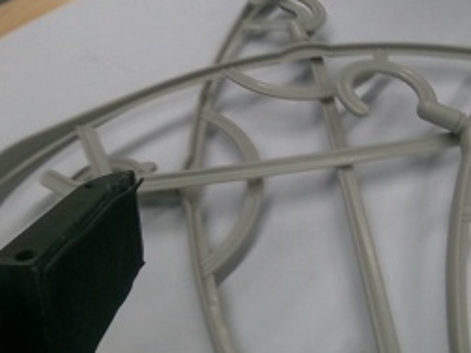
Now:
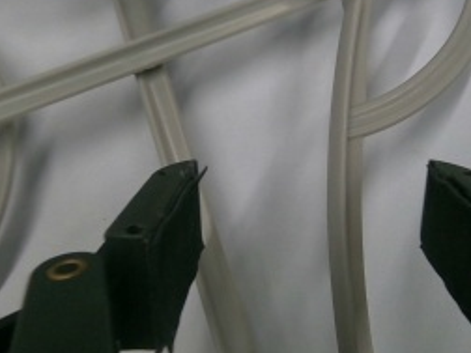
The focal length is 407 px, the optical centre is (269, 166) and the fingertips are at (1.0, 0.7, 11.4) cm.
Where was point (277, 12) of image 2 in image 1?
[417, 150]
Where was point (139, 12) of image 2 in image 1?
[339, 136]
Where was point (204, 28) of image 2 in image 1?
[377, 151]
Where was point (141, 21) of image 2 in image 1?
[340, 141]
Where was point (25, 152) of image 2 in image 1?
[259, 198]
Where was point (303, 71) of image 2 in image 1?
[428, 186]
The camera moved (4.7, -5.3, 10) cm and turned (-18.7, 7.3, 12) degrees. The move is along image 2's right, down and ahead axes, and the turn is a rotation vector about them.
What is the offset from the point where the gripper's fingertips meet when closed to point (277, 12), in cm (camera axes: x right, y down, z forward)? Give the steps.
Same point in image 1: (417, 150)
Lens distortion: small
Corrected for the turn = (417, 150) rotated by (18.7, -7.3, -12) degrees = (349, -13)
Disparity in x = 349 - 277 = 72 px
Pixels from centre = 349 - 269 = 80 px
Depth = (focal length * move right - pixels from centre * move ahead) / disparity = (407 * 4.7 - 80 * 10) / 72 = (1912.9 - 800) / 72 = 1112.9 / 72 = 15.5 cm
Right of the camera = (x - centre x) * depth / focal length = (277 - 269) * 15.5 / 407 = 0.3 cm
Down from the camera = (y - centre y) * depth / focal length = (12 - 166) * 15.5 / 407 = -5.9 cm
Offset = (right, down, depth) - fingertips = (0.3, -5.9, 15.5) - (1.0, 0.7, 11.4) = (-0.7, -6.6, 4.1) cm
Between the fingers? no
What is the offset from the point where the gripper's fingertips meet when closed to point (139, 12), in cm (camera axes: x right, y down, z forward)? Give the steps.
Same point in image 1: (339, 136)
Lens distortion: small
Corrected for the turn = (339, 136) rotated by (18.7, -7.3, -12) degrees = (267, -14)
Disparity in x = 267 - 139 = 128 px
Pixels from centre = 267 - 269 = -2 px
Depth = (focal length * move right - pixels from centre * move ahead) / disparity = (407 * 4.7 - (-2) * 10) / 128 = (1912.9 - (-20)) / 128 = 1932.9 / 128 = 15.1 cm
Right of the camera = (x - centre x) * depth / focal length = (139 - 269) * 15.1 / 407 = -4.8 cm
Down from the camera = (y - centre y) * depth / focal length = (12 - 166) * 15.1 / 407 = -5.7 cm
Offset = (right, down, depth) - fingertips = (-4.8, -5.7, 15.1) - (1.0, 0.7, 11.4) = (-5.8, -6.4, 3.7) cm
Between the fingers? no
